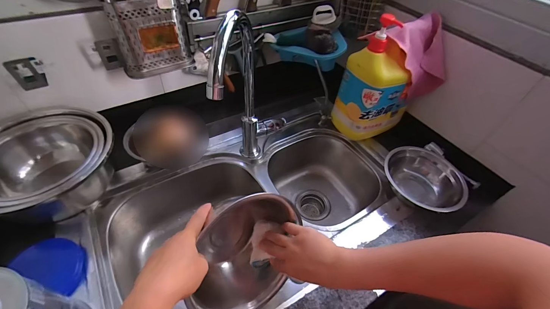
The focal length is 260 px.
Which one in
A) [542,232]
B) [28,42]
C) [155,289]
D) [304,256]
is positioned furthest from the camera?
[542,232]

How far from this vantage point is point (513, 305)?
245 mm

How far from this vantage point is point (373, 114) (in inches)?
26.18

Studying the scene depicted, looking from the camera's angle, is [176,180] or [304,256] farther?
[176,180]

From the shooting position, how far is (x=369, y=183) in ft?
2.469

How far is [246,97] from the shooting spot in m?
0.576

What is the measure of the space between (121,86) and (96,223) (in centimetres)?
34.4

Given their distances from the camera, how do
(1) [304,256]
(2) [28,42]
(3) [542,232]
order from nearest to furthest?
(1) [304,256], (2) [28,42], (3) [542,232]

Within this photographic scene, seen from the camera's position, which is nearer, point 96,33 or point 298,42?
point 96,33

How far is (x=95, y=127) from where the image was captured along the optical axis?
0.568 m

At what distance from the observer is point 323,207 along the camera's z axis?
0.839 m

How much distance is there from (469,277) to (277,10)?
72.3 centimetres

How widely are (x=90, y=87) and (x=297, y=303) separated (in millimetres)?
681

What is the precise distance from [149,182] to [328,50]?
547 mm

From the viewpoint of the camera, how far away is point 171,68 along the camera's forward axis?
2.049 ft

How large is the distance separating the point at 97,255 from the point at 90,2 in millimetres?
502

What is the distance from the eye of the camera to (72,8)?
0.523 m

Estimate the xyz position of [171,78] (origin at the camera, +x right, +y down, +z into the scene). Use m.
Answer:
(-0.293, -0.215, 0.737)

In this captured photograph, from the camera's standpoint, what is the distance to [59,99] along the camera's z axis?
2.012ft

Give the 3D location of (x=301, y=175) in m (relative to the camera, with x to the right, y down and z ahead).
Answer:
(0.091, 0.072, 0.885)

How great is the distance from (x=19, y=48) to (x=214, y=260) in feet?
1.868

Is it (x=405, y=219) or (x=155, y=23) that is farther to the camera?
(x=405, y=219)

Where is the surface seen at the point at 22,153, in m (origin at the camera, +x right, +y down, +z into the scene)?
(-0.524, -0.002, 0.540)
